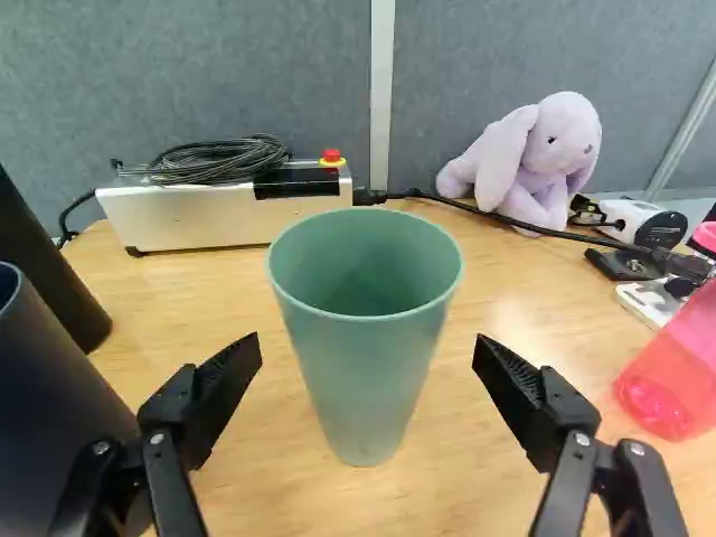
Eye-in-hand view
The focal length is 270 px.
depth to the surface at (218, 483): 18 cm
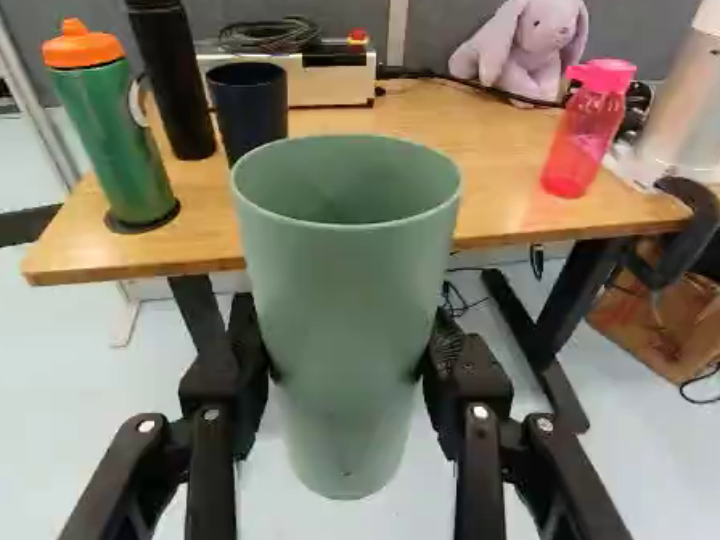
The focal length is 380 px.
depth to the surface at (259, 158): 13 cm
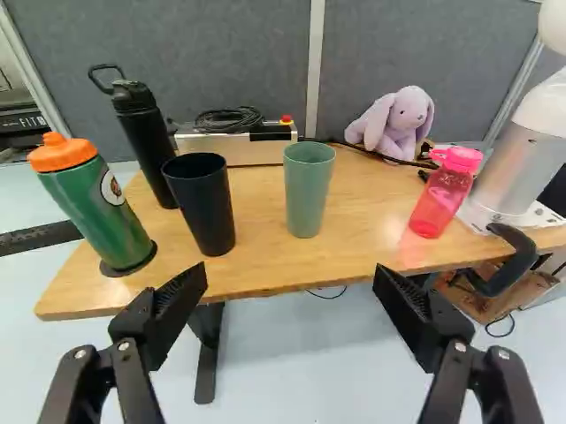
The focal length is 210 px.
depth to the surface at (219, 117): 68 cm
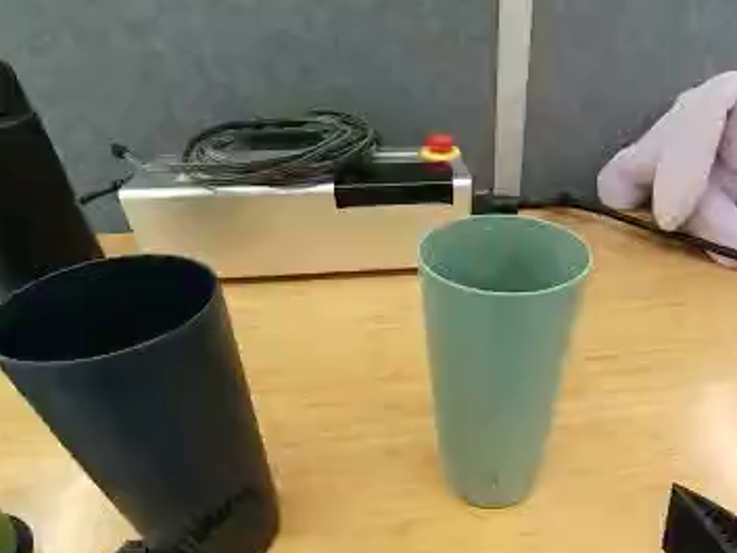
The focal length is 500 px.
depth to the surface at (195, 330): 21 cm
